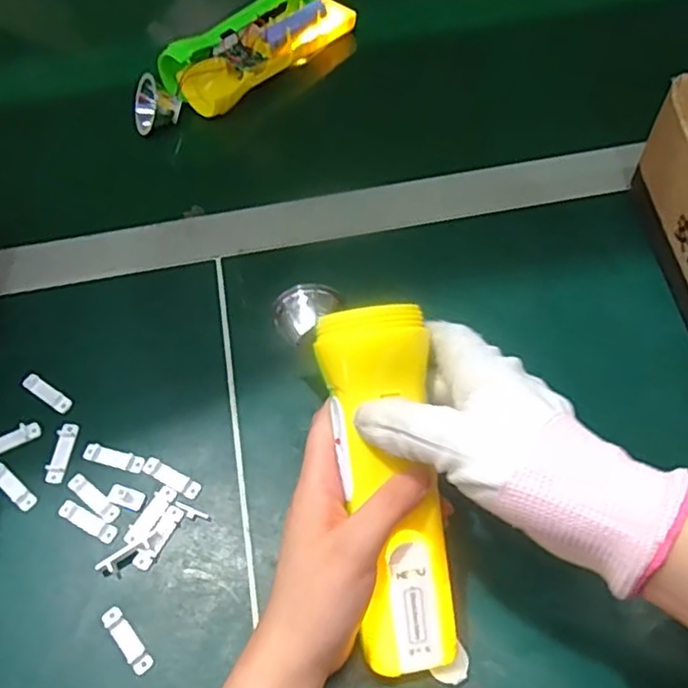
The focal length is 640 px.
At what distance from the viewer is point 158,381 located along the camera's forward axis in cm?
39.7

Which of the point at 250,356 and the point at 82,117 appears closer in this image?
the point at 250,356

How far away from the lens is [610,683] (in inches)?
11.66

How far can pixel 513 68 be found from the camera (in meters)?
0.547

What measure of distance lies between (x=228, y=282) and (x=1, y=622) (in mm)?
242

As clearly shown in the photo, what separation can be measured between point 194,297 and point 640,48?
1.386 ft

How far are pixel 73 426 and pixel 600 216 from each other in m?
0.369

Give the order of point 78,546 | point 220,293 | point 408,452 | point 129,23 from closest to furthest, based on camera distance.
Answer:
1. point 408,452
2. point 78,546
3. point 220,293
4. point 129,23

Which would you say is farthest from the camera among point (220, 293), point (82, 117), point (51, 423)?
point (82, 117)

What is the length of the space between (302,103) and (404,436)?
410 millimetres

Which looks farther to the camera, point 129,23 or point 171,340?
point 129,23

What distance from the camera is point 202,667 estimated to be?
0.309 meters

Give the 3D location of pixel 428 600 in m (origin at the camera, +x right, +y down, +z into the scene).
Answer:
(0.038, 0.114, 0.279)

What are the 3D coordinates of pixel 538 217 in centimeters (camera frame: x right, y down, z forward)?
(13.3, -8.6, 45.8)

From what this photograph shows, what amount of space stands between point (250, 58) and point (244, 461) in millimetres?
348

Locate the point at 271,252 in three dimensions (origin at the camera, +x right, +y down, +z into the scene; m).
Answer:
(-0.051, -0.063, 0.454)

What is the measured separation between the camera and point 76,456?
0.368 metres

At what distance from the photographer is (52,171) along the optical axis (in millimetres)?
491

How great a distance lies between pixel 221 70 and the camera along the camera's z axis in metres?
0.542

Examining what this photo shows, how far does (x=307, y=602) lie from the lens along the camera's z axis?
25.6 cm

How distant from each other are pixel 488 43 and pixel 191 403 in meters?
0.387

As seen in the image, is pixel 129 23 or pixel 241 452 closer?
pixel 241 452

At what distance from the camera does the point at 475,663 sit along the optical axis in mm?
302
